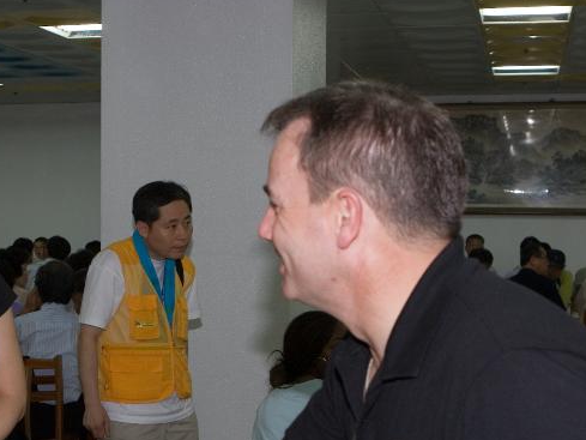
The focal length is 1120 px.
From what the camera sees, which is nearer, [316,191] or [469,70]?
[316,191]

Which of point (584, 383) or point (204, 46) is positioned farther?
point (204, 46)

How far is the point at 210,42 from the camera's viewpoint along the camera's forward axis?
625 cm

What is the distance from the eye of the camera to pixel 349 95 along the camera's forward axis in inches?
55.6

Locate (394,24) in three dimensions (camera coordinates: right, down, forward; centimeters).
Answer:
(79, -154, 922)

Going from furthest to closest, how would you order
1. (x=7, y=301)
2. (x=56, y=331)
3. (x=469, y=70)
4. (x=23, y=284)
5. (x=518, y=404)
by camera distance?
(x=469, y=70) → (x=23, y=284) → (x=56, y=331) → (x=7, y=301) → (x=518, y=404)

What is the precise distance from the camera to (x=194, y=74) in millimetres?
6255

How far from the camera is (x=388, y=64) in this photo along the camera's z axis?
37.5 ft

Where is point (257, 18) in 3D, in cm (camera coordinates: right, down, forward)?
(-21, -110, 624)

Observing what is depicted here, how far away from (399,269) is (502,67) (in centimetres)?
1078

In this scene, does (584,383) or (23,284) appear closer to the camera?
(584,383)

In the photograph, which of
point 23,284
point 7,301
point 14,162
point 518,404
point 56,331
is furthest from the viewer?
point 14,162

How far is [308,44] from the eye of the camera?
6.60 m

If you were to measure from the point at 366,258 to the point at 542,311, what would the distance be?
0.22 meters

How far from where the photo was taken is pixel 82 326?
4644 millimetres

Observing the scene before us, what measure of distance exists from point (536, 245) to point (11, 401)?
6.89 meters

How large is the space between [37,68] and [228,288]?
20.2 ft

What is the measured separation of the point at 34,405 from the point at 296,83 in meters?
2.30

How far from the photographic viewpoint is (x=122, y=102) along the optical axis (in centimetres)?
633

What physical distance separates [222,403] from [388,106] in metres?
4.96

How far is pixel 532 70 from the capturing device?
1211 cm

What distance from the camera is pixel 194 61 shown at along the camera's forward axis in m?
6.26

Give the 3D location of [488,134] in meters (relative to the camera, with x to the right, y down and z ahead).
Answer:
(2.33, -1.01, 14.06)
